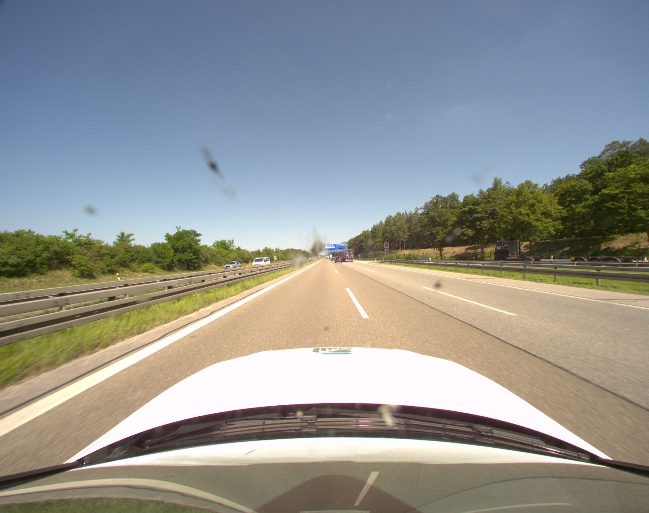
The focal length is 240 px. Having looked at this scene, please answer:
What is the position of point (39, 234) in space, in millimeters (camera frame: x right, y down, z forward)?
(-33015, -2317, 27698)

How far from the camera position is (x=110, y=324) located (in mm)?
4655

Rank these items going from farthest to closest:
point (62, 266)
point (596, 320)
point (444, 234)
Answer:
point (444, 234) > point (62, 266) > point (596, 320)

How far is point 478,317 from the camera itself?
19.2 feet

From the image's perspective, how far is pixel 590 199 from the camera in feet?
121

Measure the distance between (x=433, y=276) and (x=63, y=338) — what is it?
18.2 meters

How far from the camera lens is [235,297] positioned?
371 inches

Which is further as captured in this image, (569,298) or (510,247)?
(510,247)

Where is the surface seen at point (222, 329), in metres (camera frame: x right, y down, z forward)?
(-2.30, 1.59, 5.26)

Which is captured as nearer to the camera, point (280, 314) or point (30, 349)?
point (30, 349)

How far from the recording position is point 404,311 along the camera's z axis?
21.8ft

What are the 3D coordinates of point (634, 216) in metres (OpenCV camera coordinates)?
(34.78, -4.37, 27.65)

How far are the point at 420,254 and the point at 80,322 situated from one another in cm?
7943

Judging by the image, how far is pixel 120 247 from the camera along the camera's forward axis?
39.3 meters

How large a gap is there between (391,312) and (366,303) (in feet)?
4.50

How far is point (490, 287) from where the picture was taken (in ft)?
36.1

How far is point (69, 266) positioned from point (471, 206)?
64.8 metres

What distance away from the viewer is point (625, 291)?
932 cm

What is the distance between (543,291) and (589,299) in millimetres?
1814

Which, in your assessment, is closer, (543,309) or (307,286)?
(543,309)

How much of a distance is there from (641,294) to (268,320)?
12.9m

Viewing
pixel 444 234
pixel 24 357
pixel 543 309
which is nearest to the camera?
pixel 24 357

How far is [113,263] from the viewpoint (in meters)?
36.1
